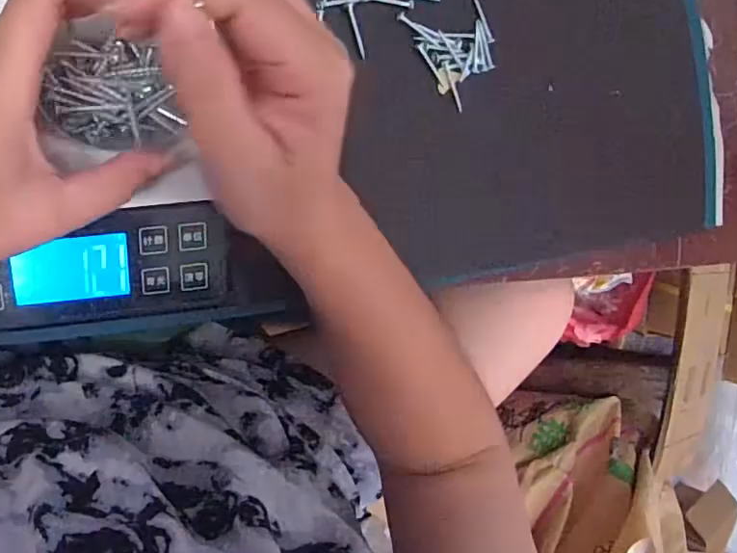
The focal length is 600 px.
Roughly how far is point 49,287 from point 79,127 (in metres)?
0.09

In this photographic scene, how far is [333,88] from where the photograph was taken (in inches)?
7.30

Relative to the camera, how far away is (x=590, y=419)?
2.310 feet

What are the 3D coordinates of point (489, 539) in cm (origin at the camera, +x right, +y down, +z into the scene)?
(7.3, 13.5, 28.9)

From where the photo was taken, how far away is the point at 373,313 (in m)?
0.27

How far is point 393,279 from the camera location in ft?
0.91

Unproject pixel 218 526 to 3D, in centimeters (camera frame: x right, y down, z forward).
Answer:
(-6.9, 12.8, 27.7)

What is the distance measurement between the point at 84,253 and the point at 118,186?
81 mm

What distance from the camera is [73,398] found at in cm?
33.4

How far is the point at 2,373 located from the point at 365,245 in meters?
0.25

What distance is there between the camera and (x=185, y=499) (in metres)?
0.30

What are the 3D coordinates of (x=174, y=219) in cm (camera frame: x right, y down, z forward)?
(-9.6, -2.8, 28.1)

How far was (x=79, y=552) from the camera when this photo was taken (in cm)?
23.0

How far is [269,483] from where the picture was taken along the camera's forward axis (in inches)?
11.76

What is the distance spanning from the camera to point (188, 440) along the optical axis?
323mm

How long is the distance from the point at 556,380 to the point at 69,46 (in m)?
0.71
